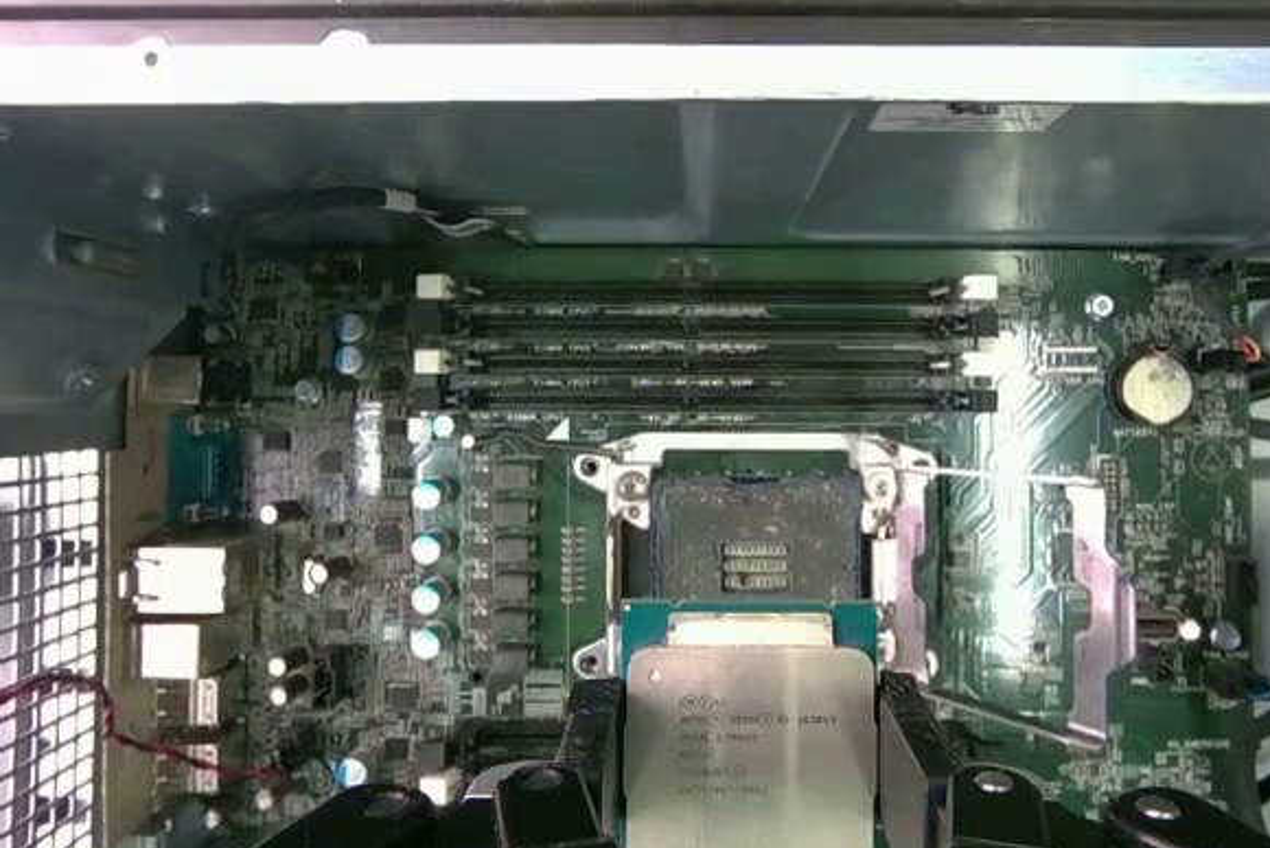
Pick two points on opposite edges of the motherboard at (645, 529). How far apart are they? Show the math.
Actual size: about 29.8 cm
Edge pixels: (172, 536), (1249, 521)
Size in pixels = sqrt((1249 - 172)^2 + (536 - 521)^2) = 1077 px
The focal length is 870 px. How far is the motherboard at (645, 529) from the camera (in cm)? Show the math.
Depth = focal length * actual size / size in pixels = 870 * 29.8 / 1077 = 24.1 cm
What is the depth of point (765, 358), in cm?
24.7
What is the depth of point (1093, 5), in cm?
9.9
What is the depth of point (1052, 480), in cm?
24.8
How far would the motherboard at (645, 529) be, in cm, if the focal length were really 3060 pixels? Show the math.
Depth = focal length * actual size / size in pixels = 3060 * 29.8 / 1077 = 84.7 cm
